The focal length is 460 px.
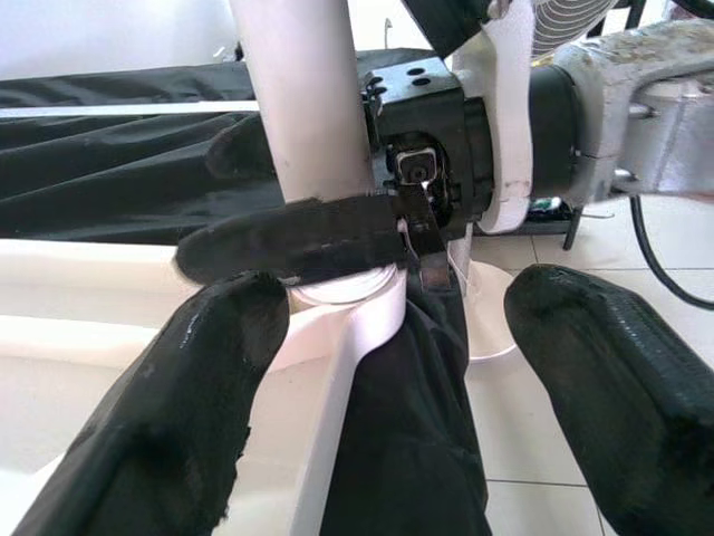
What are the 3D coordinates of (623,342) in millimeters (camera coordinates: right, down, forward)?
(37, 10, 64)

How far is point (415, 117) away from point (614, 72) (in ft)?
0.188

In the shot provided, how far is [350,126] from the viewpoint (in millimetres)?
146

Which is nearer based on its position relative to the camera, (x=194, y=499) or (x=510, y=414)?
(x=194, y=499)

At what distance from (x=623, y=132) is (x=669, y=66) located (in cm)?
2.0

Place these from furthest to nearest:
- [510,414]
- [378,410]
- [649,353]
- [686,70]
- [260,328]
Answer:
[510,414], [378,410], [686,70], [260,328], [649,353]

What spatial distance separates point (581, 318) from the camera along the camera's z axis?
7.2cm

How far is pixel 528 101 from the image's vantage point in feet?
0.444

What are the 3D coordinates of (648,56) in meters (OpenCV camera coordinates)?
(0.083, -0.061, 0.130)

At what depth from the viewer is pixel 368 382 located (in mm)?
233

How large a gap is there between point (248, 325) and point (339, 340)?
13.0cm

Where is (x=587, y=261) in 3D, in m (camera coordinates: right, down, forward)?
(0.467, -0.013, 0.931)

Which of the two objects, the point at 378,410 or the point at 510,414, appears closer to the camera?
the point at 378,410

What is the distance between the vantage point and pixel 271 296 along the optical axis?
0.095 metres

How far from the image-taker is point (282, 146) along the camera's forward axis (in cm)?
15.1

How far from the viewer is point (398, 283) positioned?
0.661ft

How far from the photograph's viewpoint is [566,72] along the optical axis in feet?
0.460

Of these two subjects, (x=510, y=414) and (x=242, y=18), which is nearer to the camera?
(x=242, y=18)

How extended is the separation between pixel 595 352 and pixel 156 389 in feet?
0.207

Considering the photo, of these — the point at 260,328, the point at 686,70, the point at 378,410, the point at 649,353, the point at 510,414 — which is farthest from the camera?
the point at 510,414

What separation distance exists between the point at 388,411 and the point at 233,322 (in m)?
0.159

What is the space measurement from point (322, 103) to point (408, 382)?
0.148m

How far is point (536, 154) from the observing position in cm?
14.1
